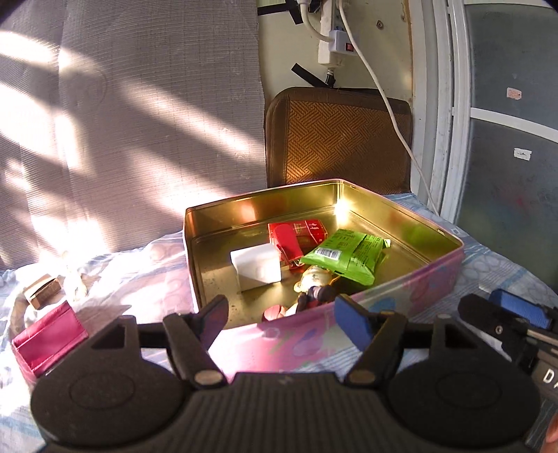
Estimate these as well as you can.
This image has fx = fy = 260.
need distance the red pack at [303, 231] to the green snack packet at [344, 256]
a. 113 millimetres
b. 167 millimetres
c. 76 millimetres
a
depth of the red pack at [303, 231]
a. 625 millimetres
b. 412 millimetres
b
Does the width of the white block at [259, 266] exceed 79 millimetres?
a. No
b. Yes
a
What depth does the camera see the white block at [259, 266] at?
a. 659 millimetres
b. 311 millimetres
b
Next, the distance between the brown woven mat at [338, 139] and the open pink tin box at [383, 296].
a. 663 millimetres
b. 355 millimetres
b
